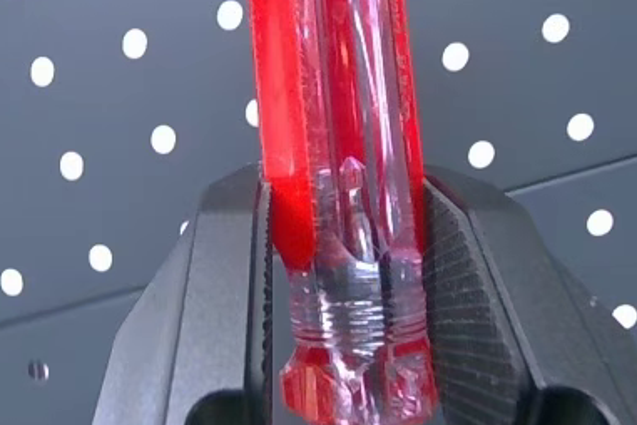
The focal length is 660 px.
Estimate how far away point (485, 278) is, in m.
0.071
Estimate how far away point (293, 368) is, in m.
0.094
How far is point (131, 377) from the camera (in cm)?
6.1
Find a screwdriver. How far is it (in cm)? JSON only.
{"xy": [335, 96], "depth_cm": 9.0}
